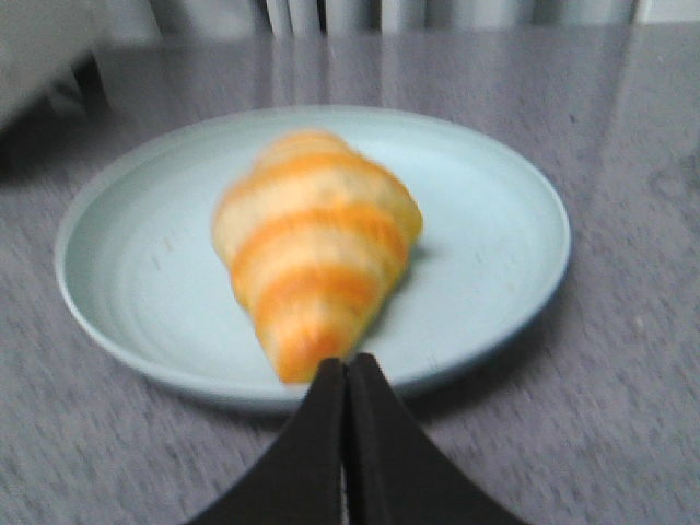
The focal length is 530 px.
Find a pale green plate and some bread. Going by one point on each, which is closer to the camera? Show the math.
Pale green plate: pixel (481, 218), depth ≈ 25.2 cm
Bread: pixel (318, 246), depth ≈ 18.4 cm
Compare the depths: 18.4 < 25.2
Answer: bread
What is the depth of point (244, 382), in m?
0.182
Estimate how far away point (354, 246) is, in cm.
18.9
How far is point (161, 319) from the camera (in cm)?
20.8
